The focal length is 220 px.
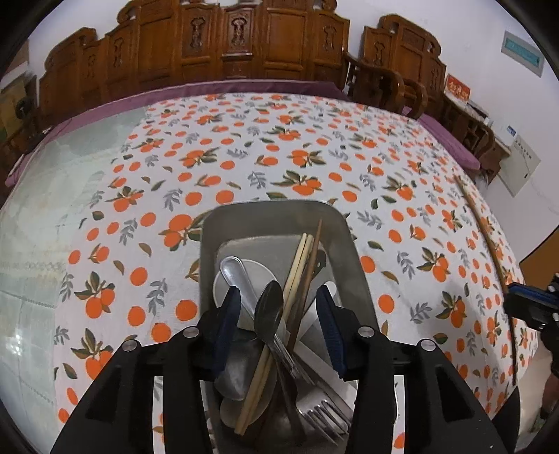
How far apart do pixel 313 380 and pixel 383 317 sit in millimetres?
100

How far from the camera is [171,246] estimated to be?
0.684ft

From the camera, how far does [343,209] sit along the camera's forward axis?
0.864 ft

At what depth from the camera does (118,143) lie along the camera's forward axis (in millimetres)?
312

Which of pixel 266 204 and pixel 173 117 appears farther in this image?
pixel 173 117

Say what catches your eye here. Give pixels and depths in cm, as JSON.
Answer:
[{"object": "steel spoon", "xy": [268, 309], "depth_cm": 13.3}, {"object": "metal tray", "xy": [273, 213], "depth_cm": 19.6}, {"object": "fork", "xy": [321, 416], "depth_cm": 12.7}]

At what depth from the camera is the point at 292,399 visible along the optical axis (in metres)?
0.129

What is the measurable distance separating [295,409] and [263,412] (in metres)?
0.025

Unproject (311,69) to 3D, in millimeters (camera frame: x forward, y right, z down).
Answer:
(888, 176, -910)

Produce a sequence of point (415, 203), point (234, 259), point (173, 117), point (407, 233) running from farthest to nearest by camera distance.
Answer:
point (173, 117) > point (415, 203) > point (407, 233) > point (234, 259)

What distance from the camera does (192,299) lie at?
0.181m

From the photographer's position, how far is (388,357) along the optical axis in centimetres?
6.0

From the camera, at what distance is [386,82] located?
2.007ft

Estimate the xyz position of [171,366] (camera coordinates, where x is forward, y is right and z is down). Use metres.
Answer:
(0.056, -0.037, 0.044)

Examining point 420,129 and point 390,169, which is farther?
point 420,129

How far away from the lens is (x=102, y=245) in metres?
0.195

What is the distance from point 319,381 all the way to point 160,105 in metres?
0.627

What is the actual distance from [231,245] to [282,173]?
0.134 m
